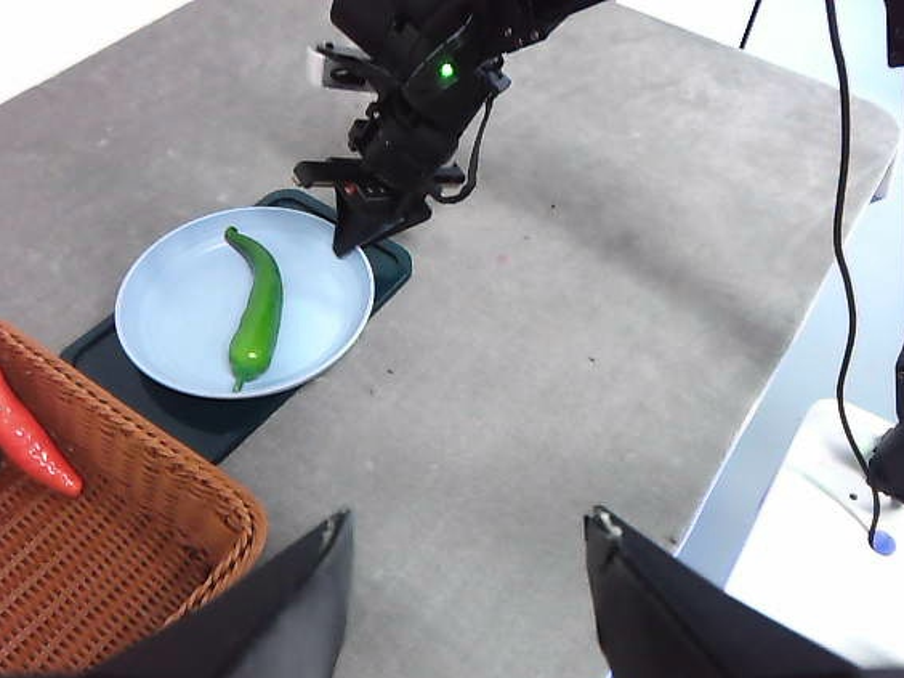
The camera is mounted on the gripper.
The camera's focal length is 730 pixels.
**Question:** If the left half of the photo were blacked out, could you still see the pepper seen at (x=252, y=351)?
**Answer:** no

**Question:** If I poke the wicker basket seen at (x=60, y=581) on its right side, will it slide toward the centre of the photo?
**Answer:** no

